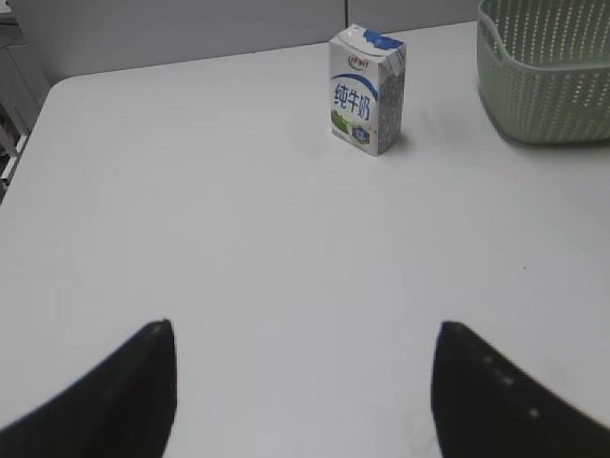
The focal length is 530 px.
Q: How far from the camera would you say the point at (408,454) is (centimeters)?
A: The depth is 32.3 centimeters.
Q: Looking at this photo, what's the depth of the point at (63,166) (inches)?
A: Roughly 21.2 inches from the viewpoint.
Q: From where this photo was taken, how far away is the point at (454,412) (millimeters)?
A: 106 millimeters or so.
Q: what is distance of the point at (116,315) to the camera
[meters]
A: The depth is 0.406 meters.
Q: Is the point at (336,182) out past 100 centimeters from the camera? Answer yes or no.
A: No
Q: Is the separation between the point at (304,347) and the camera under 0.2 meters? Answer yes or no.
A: No
